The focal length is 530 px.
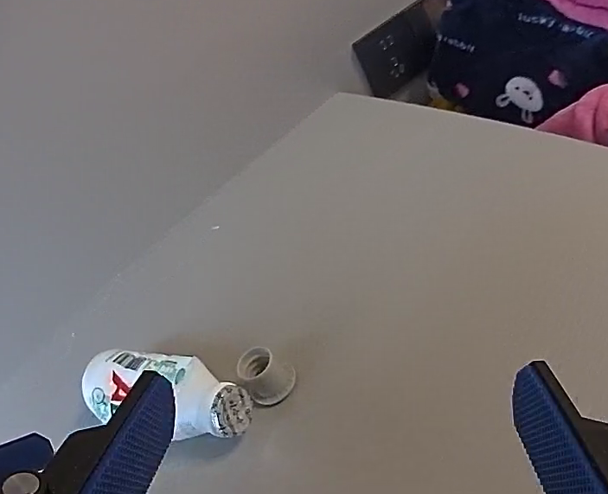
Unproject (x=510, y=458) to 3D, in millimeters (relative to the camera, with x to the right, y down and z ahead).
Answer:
(98, 103, 228)

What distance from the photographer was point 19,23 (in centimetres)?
38.9

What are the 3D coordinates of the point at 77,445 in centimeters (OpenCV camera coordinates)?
(-4.1, 3.6, 8.6)

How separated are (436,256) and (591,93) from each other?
0.241 metres

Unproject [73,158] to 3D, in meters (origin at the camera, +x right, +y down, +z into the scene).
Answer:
(-0.215, -0.080, 0.459)

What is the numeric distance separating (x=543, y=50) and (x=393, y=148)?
0.654 ft

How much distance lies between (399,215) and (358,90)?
0.270 m

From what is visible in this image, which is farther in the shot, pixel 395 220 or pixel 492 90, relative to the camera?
pixel 492 90

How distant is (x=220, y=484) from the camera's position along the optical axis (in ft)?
0.956

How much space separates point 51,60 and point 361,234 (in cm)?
31.2

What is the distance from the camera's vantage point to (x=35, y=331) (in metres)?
0.486

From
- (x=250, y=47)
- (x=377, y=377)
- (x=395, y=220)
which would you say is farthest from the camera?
(x=250, y=47)

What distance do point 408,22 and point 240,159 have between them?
0.891 feet

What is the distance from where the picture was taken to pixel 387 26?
0.593m

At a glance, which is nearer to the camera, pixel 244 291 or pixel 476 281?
pixel 476 281

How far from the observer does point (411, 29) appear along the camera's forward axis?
611 millimetres

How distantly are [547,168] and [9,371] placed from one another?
0.530m

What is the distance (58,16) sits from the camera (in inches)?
15.97

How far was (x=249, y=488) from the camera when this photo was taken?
281mm

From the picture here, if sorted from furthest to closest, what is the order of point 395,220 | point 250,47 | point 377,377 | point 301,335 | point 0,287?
point 250,47, point 0,287, point 395,220, point 301,335, point 377,377

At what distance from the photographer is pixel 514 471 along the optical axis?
0.223 m

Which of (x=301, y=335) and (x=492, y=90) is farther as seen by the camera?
(x=492, y=90)

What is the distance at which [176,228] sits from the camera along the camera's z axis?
528 millimetres
